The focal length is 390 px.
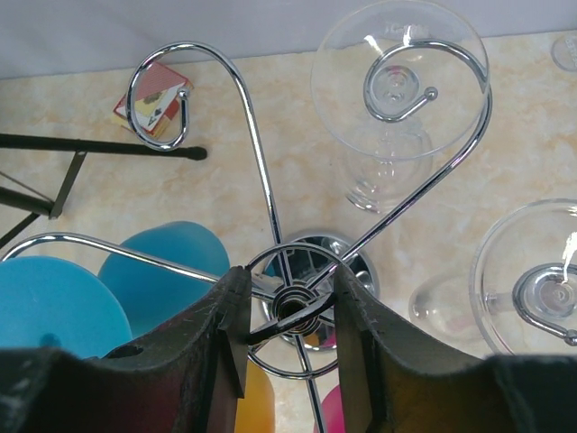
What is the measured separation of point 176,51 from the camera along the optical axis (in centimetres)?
53.3

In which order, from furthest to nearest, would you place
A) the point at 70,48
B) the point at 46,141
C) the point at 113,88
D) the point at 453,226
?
1. the point at 113,88
2. the point at 70,48
3. the point at 453,226
4. the point at 46,141

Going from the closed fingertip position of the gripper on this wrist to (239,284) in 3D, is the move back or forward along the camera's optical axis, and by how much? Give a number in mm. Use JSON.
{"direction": "back", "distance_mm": 30}

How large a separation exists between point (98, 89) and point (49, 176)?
13.7 centimetres

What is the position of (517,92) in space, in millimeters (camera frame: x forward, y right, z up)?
(505, 304, 165)

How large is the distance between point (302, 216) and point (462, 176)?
212 mm

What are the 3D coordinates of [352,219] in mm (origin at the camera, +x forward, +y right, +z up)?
(492, 81, -4)

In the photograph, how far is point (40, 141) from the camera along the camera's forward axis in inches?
14.25

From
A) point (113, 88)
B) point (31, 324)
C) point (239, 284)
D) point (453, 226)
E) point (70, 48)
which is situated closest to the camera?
point (239, 284)

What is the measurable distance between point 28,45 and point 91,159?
0.159 meters

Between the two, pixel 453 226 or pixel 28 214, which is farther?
pixel 28 214

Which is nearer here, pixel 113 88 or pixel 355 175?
pixel 355 175

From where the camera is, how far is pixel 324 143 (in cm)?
51.3

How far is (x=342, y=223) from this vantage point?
49.3 centimetres

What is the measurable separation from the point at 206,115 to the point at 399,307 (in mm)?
355

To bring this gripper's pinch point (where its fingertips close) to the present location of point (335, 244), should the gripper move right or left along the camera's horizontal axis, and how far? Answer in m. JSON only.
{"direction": "right", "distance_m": 0.059}

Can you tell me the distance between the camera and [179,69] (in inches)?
21.50

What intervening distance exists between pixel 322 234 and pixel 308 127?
0.474 feet

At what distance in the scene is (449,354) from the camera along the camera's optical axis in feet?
0.227

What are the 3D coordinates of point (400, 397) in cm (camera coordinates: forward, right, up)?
(5.2, 1.5, -2.4)

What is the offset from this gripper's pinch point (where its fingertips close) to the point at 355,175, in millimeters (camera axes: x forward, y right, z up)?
(353, 86, 74)

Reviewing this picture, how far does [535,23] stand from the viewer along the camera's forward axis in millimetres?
500

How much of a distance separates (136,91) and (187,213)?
178mm

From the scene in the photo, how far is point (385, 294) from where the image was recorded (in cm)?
47.3

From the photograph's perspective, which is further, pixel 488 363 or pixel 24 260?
pixel 24 260

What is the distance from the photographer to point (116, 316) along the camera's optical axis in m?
0.154

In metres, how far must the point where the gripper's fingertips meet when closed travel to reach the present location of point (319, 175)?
0.367
